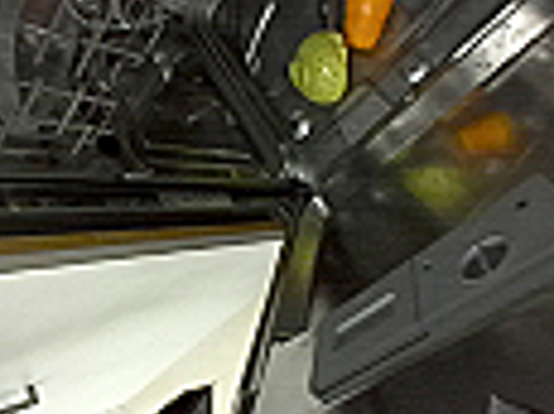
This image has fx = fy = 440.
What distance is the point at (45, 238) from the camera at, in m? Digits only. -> 0.356
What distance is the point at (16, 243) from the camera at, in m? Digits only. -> 0.360
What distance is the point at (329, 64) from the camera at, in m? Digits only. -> 0.623
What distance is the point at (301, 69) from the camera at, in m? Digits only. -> 0.662
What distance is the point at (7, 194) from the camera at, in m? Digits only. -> 0.373
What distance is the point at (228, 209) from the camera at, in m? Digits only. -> 0.584
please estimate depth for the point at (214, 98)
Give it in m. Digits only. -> 0.772
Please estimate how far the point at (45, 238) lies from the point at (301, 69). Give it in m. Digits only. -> 0.445
